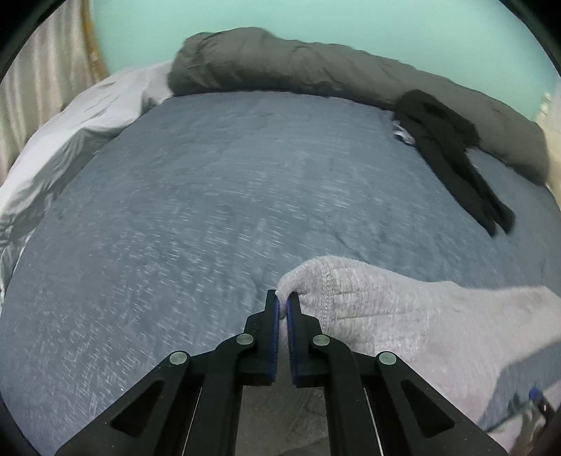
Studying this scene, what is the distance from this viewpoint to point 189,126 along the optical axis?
0.47 metres

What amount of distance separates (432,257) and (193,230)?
341mm

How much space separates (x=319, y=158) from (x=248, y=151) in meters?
0.14

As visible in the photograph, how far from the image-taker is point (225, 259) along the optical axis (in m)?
0.25

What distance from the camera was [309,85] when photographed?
0.56 metres

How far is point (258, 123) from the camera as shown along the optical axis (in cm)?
46.5

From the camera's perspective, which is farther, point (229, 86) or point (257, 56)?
point (229, 86)

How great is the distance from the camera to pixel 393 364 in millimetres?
61

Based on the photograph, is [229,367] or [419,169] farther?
[419,169]

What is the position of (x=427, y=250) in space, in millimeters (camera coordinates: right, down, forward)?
(216, 18, 265)

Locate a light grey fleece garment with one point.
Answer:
(385, 309)

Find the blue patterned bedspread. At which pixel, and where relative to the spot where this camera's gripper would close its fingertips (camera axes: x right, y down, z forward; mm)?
(210, 210), offset (-100, -75, 165)

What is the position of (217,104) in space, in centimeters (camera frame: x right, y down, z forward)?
(-19.3, -41.0, 54.6)

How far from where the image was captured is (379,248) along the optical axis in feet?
0.88

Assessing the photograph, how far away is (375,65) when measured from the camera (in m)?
0.50

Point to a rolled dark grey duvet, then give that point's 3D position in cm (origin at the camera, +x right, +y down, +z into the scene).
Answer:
(280, 67), at (-0.1, -53.6, 51.9)

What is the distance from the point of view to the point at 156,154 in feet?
1.29

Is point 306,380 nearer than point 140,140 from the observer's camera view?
Yes

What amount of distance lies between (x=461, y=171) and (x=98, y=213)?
2.605 feet

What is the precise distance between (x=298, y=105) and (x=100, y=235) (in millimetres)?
574
